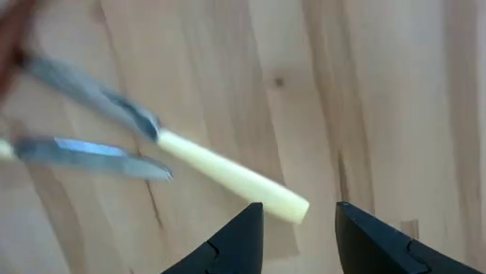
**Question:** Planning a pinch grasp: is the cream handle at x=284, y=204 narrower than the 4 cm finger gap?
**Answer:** yes

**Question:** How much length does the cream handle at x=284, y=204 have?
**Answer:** roughly 10.9 cm

